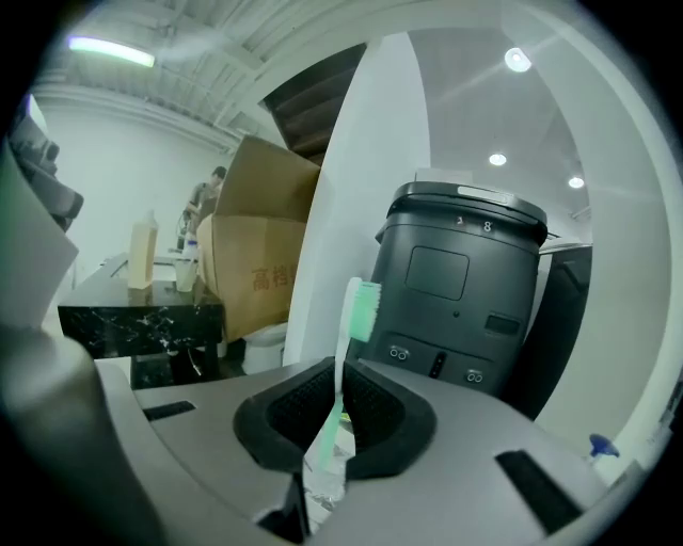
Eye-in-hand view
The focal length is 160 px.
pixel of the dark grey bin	(462, 283)
